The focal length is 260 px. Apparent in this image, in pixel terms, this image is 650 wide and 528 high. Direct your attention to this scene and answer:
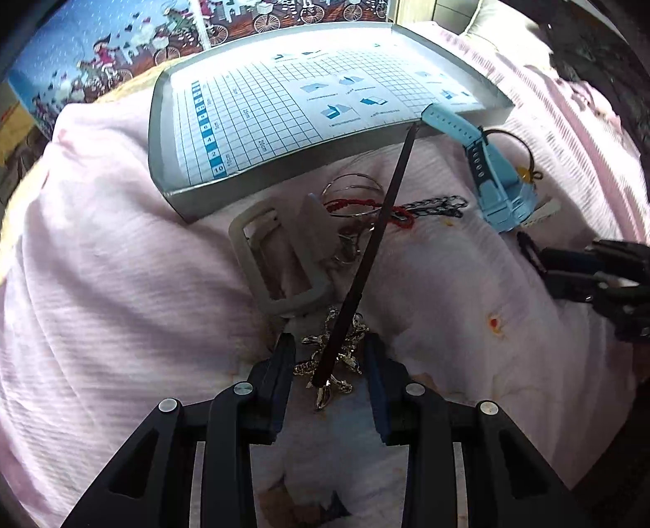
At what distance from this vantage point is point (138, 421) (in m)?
0.083

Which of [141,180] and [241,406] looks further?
[141,180]

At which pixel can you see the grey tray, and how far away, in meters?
(194, 200), 0.135 meters

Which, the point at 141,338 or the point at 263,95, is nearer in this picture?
the point at 141,338

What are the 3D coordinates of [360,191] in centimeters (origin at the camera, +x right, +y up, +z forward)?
(2.4, 5.0, 16.8)

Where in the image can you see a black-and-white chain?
(438,204)

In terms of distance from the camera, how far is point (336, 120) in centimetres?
19.7

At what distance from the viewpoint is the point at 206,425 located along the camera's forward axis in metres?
0.059

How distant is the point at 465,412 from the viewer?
6.2 cm

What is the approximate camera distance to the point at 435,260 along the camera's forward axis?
5.31 inches

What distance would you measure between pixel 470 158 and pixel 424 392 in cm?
16.3

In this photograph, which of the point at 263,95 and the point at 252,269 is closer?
the point at 252,269

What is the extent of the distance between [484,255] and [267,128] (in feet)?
0.632

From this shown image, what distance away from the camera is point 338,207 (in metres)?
0.157

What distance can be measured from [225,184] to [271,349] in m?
0.098

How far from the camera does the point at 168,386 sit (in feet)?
0.327

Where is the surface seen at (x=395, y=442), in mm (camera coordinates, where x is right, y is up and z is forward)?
(21, -54, 62)

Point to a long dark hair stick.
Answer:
(368, 254)

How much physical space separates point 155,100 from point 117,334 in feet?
0.776

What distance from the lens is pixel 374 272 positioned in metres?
0.137

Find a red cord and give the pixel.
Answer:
[359,204]

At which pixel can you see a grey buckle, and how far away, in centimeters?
(276, 262), 14.3 centimeters
